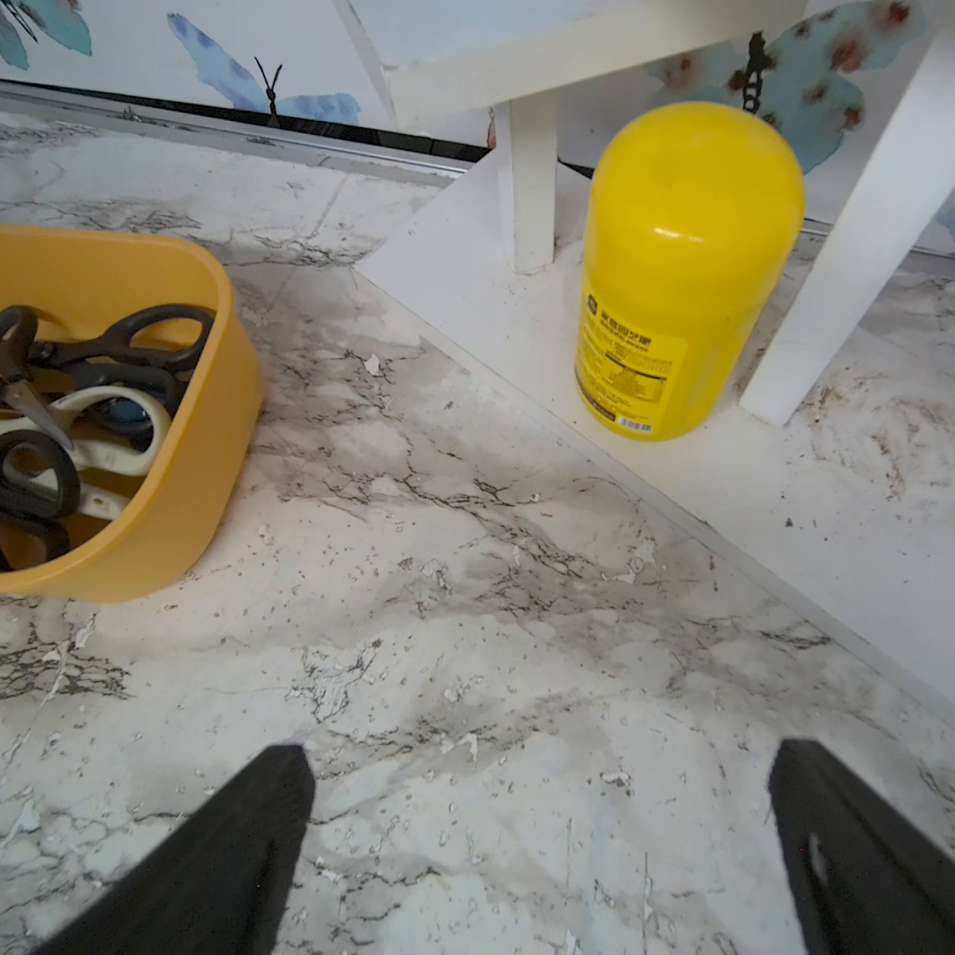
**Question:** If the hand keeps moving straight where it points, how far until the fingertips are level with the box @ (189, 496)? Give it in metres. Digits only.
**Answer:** 0.132

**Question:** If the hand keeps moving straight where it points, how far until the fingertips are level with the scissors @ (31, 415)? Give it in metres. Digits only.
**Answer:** 0.160

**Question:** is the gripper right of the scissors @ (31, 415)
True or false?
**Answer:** True.

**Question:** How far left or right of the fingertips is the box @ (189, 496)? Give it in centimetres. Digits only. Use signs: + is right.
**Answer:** -14.3

